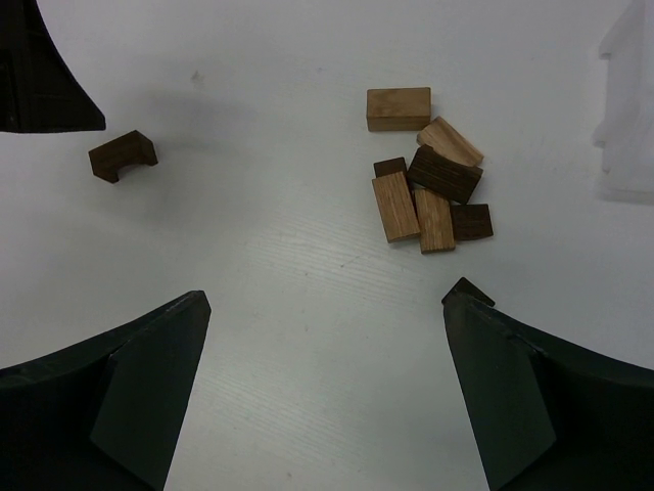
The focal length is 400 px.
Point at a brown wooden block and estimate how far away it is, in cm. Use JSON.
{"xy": [133, 148], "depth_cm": 41.3}
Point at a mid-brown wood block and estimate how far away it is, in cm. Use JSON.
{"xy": [395, 109], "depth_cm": 37.3}
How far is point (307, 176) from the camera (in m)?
0.41
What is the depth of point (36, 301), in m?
0.43
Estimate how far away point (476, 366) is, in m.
0.12
